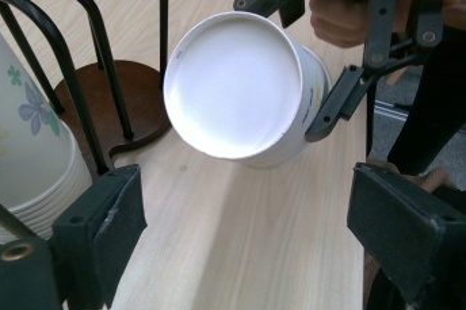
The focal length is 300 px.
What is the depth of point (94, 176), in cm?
21.4
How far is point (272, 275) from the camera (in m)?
0.20
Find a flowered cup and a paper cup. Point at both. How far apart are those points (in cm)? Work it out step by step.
Flowered cup: pixel (2, 136), depth ≈ 12.1 cm
Paper cup: pixel (247, 80), depth ≈ 10.7 cm
Difference in the image plane ≈ 10.2 cm
Depth difference = 12.1 − 10.7 = 1.4 cm
Distance = √(difference in the image plane² + depth difference²) = √(10.2² + 1.4²) = 10.3 cm
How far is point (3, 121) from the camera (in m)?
0.12
